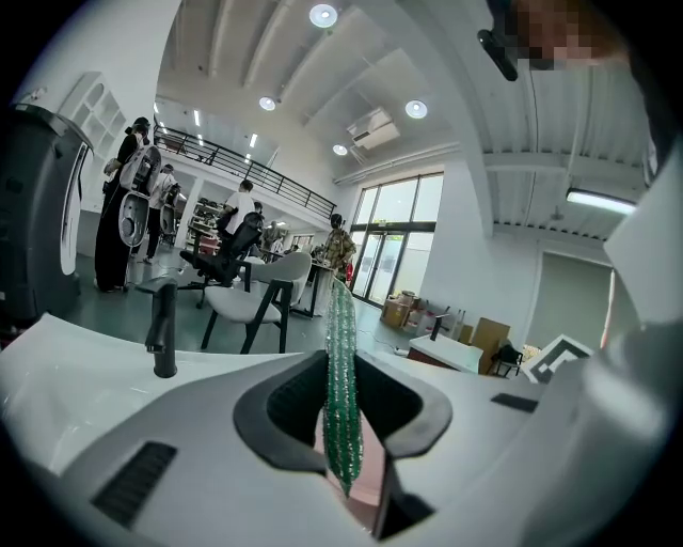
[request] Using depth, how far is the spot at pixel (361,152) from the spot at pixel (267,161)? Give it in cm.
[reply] 318cm.
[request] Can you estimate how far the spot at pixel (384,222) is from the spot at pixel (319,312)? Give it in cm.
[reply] 359cm.
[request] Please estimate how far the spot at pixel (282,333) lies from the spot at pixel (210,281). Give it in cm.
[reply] 141cm.
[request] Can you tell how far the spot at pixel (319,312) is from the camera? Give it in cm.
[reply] 235cm.
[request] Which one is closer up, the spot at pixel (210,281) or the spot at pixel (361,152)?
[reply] The spot at pixel (210,281).
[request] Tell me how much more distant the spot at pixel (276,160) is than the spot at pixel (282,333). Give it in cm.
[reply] 369cm.
